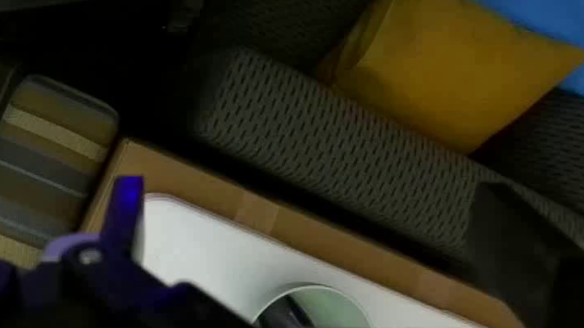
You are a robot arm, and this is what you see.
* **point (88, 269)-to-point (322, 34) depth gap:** 0.81 m
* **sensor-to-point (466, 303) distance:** 0.81 m
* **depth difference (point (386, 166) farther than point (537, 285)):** 0.65 m
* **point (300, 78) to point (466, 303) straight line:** 0.36 m
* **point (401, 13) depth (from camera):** 0.80 m
